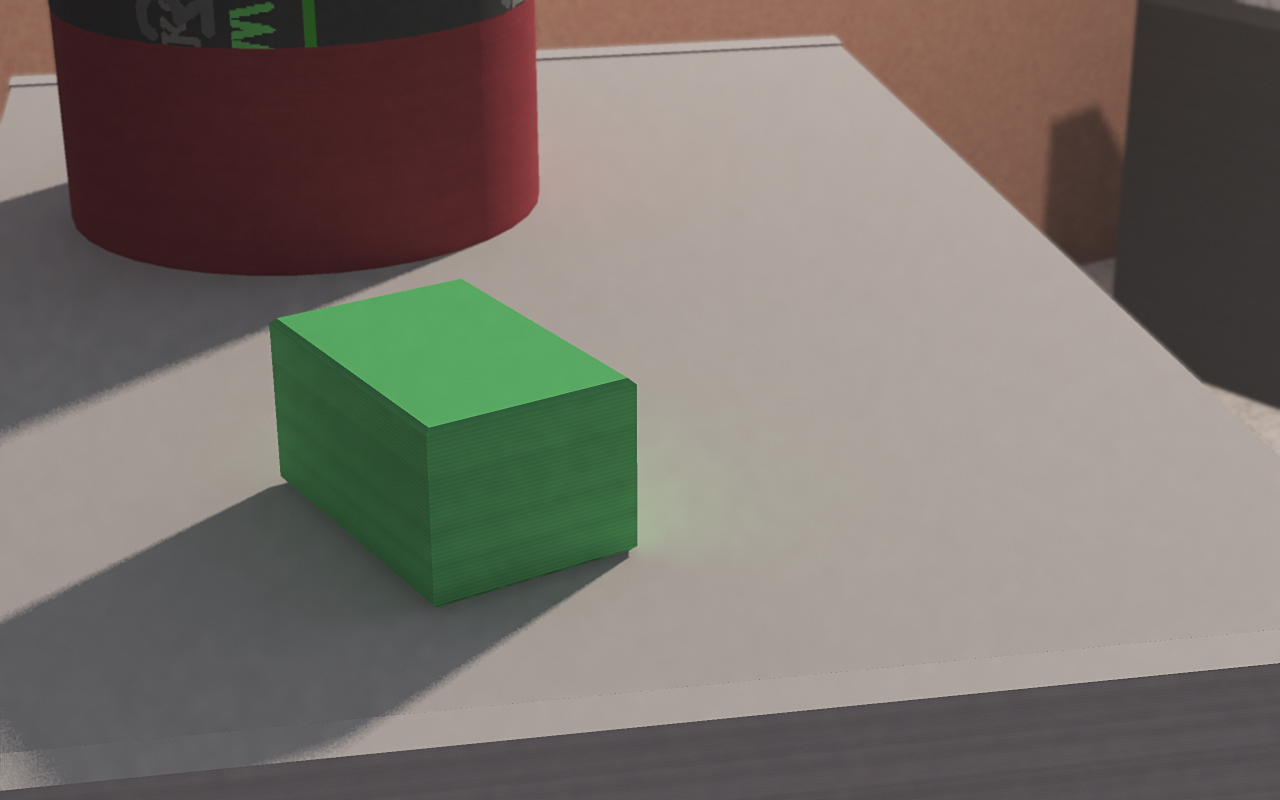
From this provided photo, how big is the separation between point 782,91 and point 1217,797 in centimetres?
25.8

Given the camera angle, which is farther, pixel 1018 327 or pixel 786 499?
pixel 1018 327

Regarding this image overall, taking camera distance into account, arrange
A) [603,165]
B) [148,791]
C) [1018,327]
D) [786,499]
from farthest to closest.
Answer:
1. [603,165]
2. [1018,327]
3. [786,499]
4. [148,791]

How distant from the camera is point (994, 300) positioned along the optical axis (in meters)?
0.375

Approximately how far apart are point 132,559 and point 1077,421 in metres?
0.136

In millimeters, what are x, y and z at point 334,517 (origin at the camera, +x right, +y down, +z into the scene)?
(-40, 16, 297)

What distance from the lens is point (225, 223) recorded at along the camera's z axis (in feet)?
1.262

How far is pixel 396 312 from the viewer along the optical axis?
0.303 meters

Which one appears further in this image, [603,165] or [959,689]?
[603,165]

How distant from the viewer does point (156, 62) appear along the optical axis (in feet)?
1.236

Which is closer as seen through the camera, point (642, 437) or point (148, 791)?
point (148, 791)

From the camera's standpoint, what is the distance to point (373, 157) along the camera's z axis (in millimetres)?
383

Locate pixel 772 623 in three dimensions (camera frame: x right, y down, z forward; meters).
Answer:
(0.016, 0.027, 0.273)

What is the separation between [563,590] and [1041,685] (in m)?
0.061

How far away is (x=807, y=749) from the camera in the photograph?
25.5 centimetres

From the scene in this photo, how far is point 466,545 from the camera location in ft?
0.903

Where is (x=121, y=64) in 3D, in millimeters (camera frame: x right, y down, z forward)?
(-88, -57, 381)

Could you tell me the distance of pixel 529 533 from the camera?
0.280 m

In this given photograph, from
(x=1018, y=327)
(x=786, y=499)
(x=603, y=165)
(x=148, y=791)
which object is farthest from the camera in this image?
(x=603, y=165)

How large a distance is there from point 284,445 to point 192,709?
0.059 meters

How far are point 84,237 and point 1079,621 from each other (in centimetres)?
21.2

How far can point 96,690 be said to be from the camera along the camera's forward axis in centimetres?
25.9

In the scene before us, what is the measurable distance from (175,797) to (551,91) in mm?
279
